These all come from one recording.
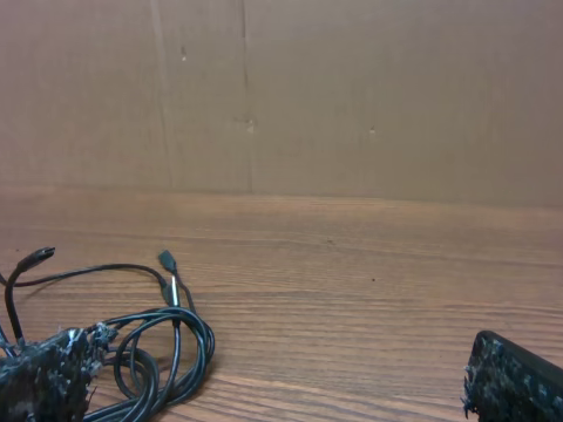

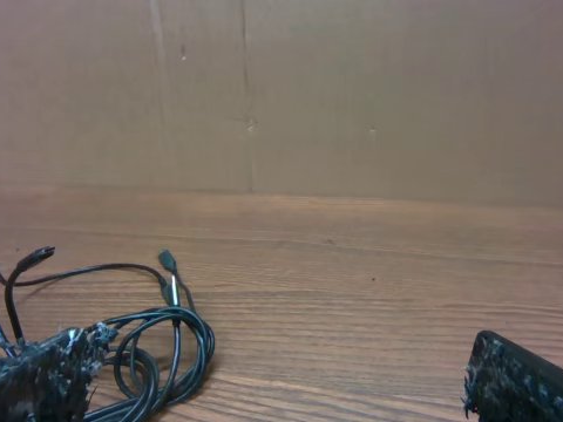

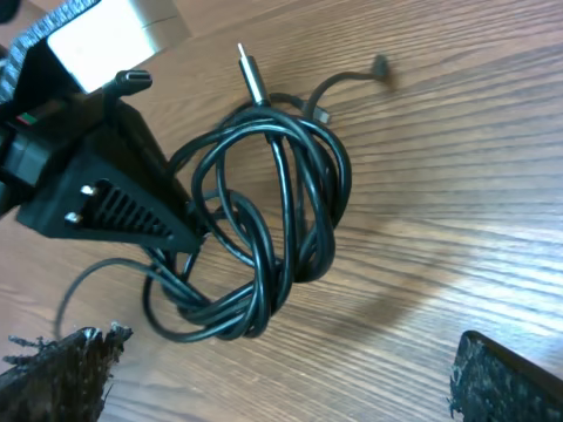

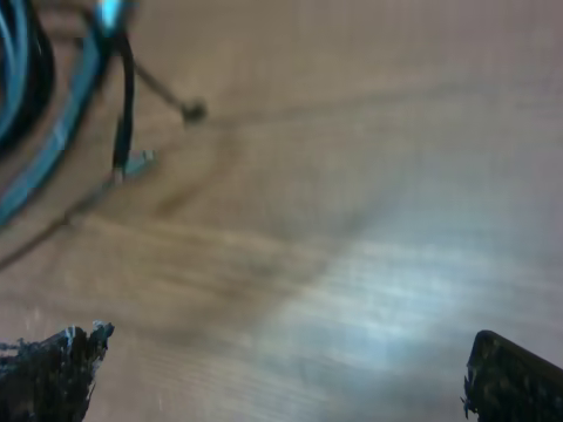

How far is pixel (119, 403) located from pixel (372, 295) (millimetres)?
approx 184 millimeters
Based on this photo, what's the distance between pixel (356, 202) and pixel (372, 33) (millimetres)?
I'd say 138 millimeters.
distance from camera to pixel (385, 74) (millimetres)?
Pixel (385, 74) sits about 274 millimeters away.
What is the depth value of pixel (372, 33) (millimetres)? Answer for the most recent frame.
It's roughly 289 millimeters from the lens.
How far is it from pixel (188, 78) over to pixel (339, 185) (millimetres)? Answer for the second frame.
That's roughly 293 millimeters.
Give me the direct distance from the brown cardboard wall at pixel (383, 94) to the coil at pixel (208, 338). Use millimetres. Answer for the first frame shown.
My estimate is 417 millimeters.
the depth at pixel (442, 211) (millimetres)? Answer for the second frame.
I'd say 561 millimeters.
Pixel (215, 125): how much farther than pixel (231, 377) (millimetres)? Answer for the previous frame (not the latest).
That's about 99 millimeters.
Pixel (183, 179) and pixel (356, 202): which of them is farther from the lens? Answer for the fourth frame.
That's pixel (183, 179).
